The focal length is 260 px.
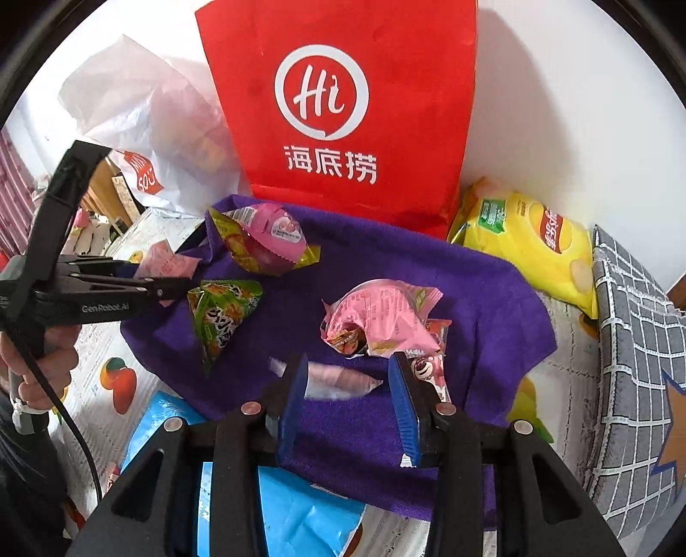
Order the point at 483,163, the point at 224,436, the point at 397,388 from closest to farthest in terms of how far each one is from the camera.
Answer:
the point at 224,436, the point at 397,388, the point at 483,163

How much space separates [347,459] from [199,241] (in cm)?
26.9

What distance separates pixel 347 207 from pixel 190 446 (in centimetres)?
22.8

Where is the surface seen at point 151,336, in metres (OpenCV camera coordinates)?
(-0.200, 0.046, 0.212)

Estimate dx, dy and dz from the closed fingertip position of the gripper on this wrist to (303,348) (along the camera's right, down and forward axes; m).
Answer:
(-0.037, 0.009, 0.078)

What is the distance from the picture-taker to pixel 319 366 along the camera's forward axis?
190 millimetres

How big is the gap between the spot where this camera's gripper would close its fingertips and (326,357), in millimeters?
76

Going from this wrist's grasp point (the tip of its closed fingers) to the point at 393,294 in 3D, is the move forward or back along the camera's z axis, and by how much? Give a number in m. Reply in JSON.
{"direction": "forward", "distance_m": 0.039}

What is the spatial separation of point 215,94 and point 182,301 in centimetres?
26.9

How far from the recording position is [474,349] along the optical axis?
188mm

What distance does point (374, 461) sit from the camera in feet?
0.493

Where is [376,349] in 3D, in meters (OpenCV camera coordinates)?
(0.018, 0.037, 0.166)

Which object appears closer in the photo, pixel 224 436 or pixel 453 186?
pixel 224 436

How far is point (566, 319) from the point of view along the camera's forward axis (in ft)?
0.649

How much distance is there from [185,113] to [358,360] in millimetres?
329

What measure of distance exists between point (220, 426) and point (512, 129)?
0.327 metres

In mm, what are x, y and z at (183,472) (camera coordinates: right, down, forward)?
(-46, 50, 49)

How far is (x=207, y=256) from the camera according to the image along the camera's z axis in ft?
0.871

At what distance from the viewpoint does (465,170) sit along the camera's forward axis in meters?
0.266

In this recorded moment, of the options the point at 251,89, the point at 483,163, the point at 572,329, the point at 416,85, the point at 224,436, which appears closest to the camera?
the point at 224,436

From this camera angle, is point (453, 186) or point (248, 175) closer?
point (453, 186)

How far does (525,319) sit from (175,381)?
0.916 feet

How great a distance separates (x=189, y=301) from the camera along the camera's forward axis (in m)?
0.180

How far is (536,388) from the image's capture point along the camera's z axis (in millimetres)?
167

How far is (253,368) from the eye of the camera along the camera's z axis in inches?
7.86

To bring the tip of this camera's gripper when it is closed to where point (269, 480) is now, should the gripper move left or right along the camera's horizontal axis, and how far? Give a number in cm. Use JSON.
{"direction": "left", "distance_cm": 4.2}
